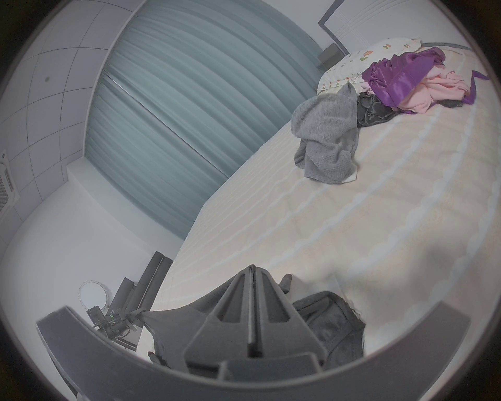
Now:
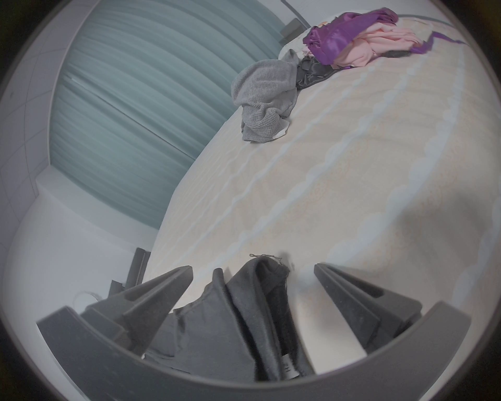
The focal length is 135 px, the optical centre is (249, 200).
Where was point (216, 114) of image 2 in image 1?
[254, 136]
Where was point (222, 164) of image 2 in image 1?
[272, 194]
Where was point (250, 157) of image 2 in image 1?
[314, 196]
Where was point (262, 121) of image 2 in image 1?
[336, 164]
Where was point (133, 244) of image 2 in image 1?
[153, 247]
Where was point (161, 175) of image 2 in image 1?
[193, 187]
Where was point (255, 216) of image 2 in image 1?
[330, 269]
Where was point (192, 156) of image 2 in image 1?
[227, 174]
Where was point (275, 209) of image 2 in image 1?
[355, 267]
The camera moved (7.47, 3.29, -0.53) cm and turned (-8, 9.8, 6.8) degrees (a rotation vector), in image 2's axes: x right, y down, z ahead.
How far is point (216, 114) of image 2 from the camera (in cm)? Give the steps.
Same point in image 1: (254, 136)
Lens distortion: too large to triangulate
Estimated depth ~ 120.1 cm
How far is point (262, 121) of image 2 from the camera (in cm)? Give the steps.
Same point in image 1: (336, 164)
Lens distortion: too large to triangulate
Estimated depth ~ 20.5 cm
